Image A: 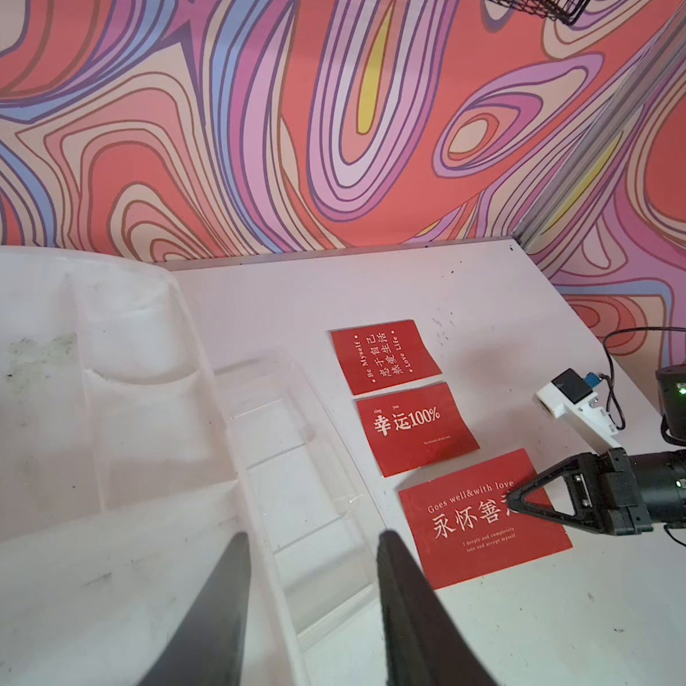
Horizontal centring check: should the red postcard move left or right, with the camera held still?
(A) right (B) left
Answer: (B) left
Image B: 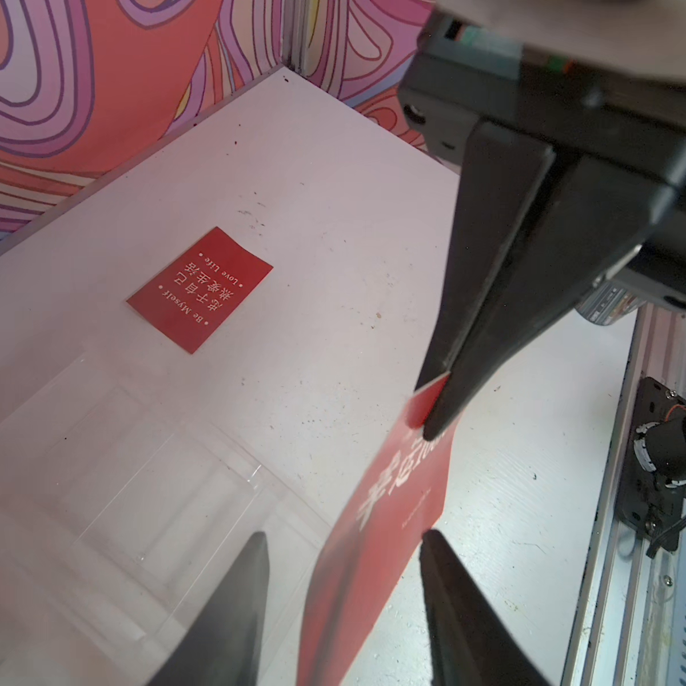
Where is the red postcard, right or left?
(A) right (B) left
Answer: (B) left
